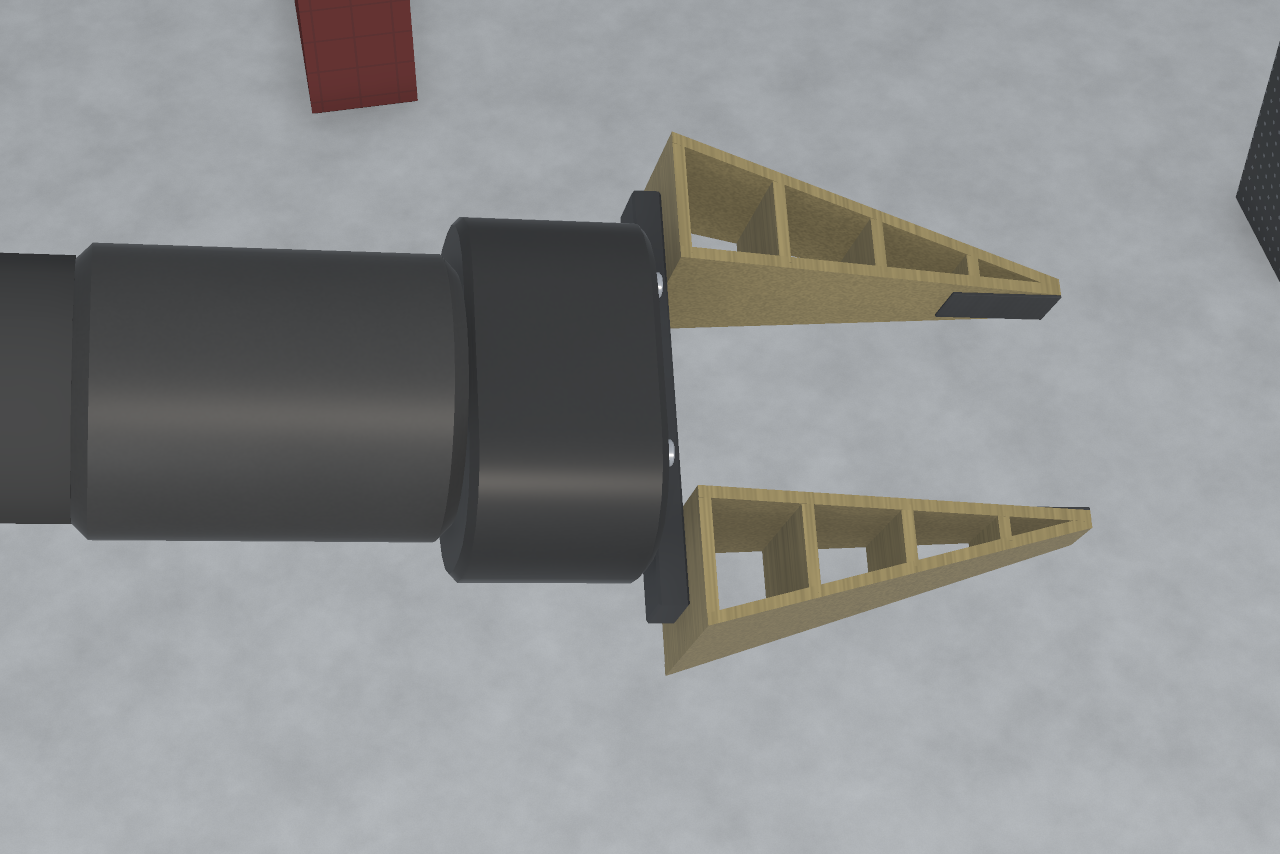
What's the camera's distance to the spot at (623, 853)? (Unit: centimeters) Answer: 168.7 centimetres
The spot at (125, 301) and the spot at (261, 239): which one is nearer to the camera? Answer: the spot at (125, 301)
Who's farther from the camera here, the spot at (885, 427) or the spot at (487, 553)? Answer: the spot at (885, 427)
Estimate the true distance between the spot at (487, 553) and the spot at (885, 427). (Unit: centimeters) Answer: 154.2 centimetres
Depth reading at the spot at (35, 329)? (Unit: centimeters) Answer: 40.9 centimetres
